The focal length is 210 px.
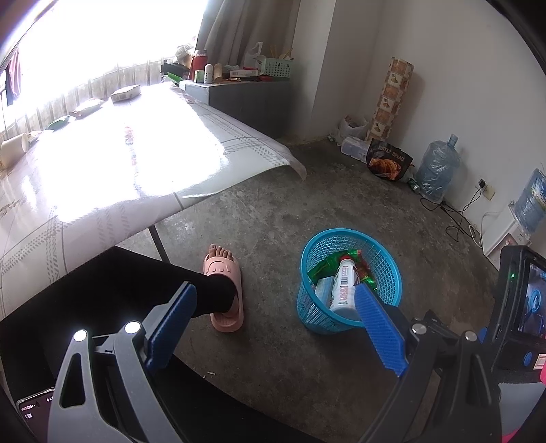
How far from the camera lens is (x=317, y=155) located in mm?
1193

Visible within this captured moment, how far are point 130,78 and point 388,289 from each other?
7.832 feet

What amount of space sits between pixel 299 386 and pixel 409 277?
1.845 ft

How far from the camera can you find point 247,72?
2.921ft

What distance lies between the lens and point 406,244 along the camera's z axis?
78.7cm

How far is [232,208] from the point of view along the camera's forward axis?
2.625ft

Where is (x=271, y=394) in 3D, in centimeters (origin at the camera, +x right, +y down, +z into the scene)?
(-0.4, 40.2, 39.5)

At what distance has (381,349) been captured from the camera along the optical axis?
0.230ft

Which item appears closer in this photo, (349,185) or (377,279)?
(377,279)

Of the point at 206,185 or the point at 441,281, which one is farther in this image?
the point at 441,281

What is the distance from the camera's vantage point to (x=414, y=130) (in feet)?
3.71

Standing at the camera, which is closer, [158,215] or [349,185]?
[158,215]

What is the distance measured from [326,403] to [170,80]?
1.83m

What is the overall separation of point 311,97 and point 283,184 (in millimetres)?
646

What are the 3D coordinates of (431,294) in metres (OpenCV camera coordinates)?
(0.620, 0.254, 0.620)

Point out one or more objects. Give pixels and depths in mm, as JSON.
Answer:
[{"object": "slipper", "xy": [220, 265], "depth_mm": 556}, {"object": "tablecloth", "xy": [102, 177], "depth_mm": 136}]

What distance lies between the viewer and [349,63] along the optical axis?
1.00 m

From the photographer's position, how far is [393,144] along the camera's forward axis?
131.0cm
